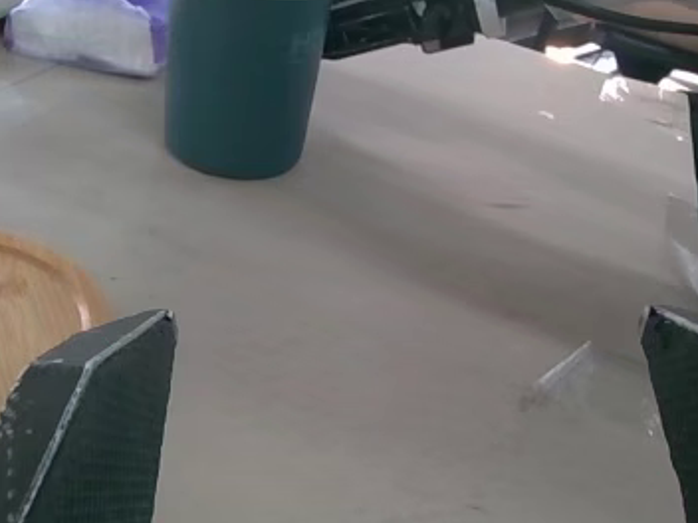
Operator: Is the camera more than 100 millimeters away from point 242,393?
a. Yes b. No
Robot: a
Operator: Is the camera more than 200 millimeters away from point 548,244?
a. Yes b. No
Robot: a
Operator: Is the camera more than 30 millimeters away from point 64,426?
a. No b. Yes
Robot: b
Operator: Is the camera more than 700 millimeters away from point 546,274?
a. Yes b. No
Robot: b
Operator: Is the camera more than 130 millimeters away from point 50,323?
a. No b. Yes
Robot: b
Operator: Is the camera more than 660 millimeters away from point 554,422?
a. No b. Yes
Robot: a
